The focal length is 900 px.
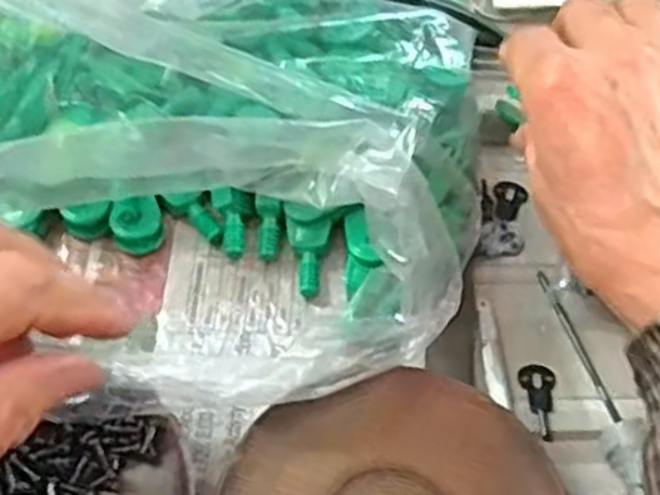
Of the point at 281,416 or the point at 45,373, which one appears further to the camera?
the point at 281,416

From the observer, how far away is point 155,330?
1.133 ft

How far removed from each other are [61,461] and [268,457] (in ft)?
0.23

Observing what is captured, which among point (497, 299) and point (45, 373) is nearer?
point (45, 373)

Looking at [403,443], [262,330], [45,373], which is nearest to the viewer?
[45,373]

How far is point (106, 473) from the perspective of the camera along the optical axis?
0.994 ft

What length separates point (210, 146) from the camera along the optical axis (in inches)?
13.73

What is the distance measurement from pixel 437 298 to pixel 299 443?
75 millimetres

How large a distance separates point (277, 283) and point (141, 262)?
0.06m

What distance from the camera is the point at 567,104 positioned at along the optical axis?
292mm

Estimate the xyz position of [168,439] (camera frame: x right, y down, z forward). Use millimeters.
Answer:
(-54, 65, 305)

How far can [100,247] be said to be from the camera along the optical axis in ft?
1.20

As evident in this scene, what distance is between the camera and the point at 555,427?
33.1cm

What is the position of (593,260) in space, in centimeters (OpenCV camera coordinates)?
(8.5, 0.5, 28.7)

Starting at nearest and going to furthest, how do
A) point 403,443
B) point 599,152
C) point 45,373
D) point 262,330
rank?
point 45,373, point 599,152, point 403,443, point 262,330

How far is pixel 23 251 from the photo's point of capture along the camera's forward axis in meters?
0.22

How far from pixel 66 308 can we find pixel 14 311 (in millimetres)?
17

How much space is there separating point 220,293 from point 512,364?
0.12 m

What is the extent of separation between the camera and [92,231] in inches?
14.25

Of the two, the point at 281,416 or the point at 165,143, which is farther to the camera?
the point at 165,143

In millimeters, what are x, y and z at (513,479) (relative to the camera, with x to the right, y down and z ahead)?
(63, 80, 305)

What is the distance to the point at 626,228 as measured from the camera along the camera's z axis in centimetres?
27.9
